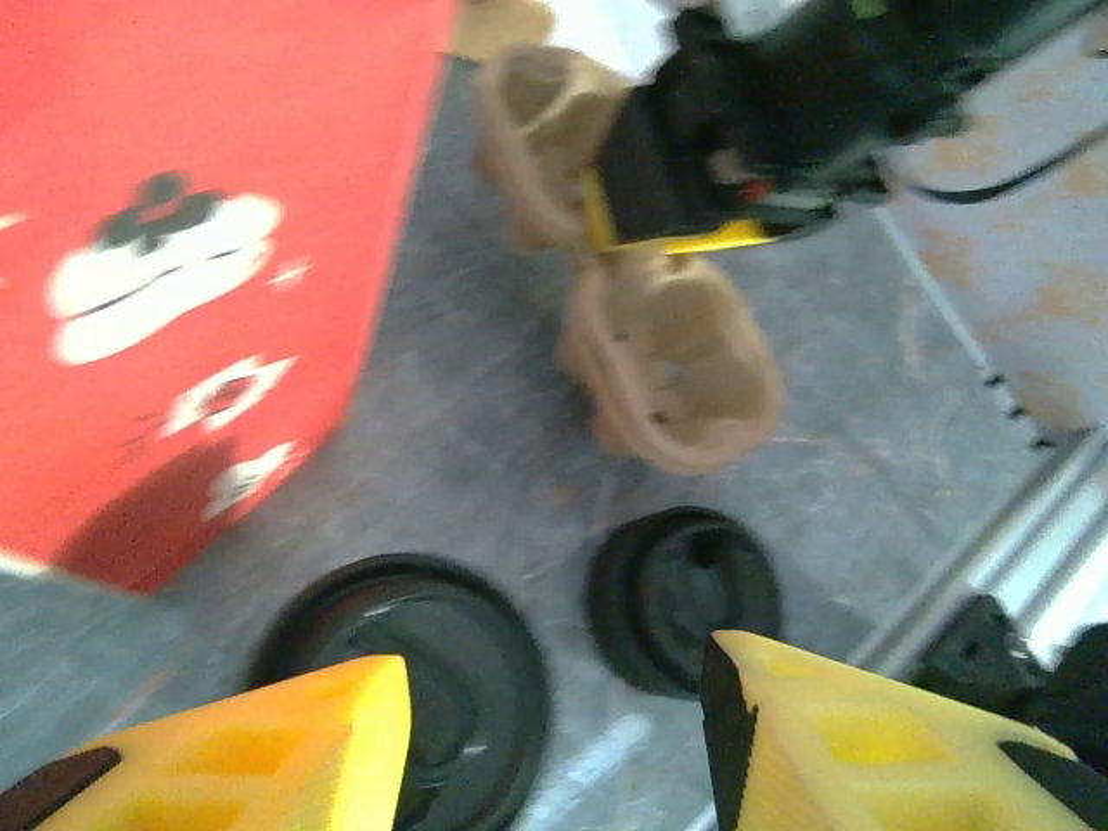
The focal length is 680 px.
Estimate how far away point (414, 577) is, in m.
0.197
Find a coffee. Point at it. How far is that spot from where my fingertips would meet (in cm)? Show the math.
Where the fingertips would meet: pixel (554, 669), depth ≈ 9.4 cm
Coffee: pixel (684, 598), depth ≈ 30.4 cm
Forward = object depth − fingertip depth = 30.4 − 9.4 = 21.0 cm
Right of the fingertips ≈ 6.1 cm
Down from the fingertips ≈ 4.6 cm
Total distance = √(forward² + right² + down²) = √(21.0² + 6.1² + 4.6²) = 22.3 cm
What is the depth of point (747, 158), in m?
0.219
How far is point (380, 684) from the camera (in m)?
0.081
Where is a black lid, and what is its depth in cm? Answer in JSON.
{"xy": [468, 676], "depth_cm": 18.7}
